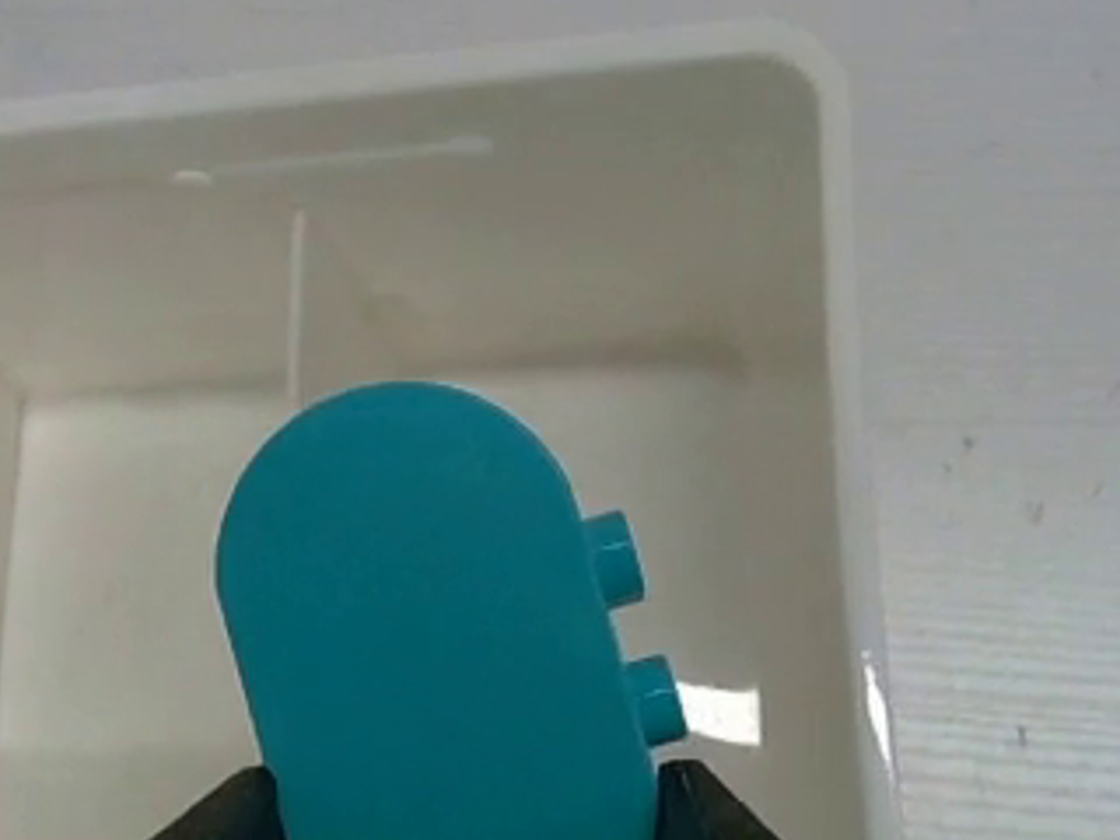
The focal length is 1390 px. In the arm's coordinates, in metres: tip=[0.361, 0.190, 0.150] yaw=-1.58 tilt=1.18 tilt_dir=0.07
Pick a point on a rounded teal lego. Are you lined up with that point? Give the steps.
Rounded teal lego: pixel (456, 719)
Spot straight below the gripper: (472, 794)
Offset right in the image ≈ 0.001 m
Offset up in the image ≈ 0.005 m
Image right, in the arm's axes = (cos(yaw), sin(yaw)) = (cos(-1.58), sin(-1.58)) = (-0.009, -1.000)
Image up, in the arm's axes = (-sin(yaw), cos(yaw)) = (1.000, -0.009)
Move = offset right × image right + offset up × image up = 0.001 × (-0.009, -1.000) + 0.005 × (1.000, -0.009) = (0.005, -0.001) m
New position = tip + move = (0.361, 0.190) + (0.005, -0.001) = (0.366, 0.189) m
Distance to move = √(0.005² + (-0.001)²) = 0.005 m
Lined up (within 0.02 m)? 0.005 < 0.02, so yes
